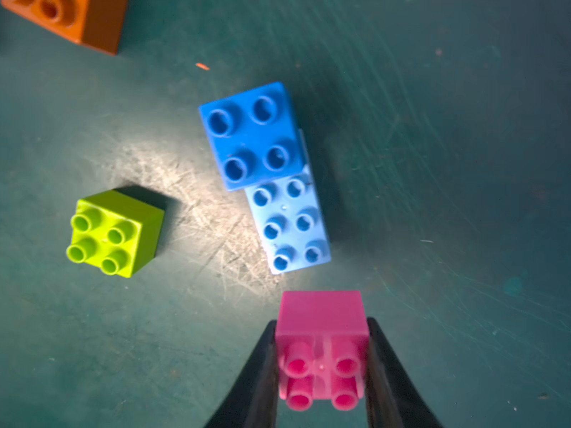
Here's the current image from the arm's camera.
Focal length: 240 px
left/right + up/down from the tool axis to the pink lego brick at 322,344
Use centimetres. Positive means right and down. (-0.2, -1.8)
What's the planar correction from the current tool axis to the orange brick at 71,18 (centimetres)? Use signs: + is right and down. (-10.6, -10.9)
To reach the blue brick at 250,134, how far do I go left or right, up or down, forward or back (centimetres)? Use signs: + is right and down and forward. (-2.9, -7.1, +3.0)
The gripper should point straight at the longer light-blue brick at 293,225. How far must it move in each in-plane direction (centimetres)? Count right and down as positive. (-1.6, -2.7)
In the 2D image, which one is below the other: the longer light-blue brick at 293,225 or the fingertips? the fingertips
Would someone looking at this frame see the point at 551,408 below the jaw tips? yes
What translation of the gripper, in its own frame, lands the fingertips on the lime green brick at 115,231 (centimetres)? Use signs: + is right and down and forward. (-10.5, -2.5, +4.0)
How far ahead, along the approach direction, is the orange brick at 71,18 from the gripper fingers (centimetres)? 5.8
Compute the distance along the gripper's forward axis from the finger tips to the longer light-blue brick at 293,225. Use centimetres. 4.1
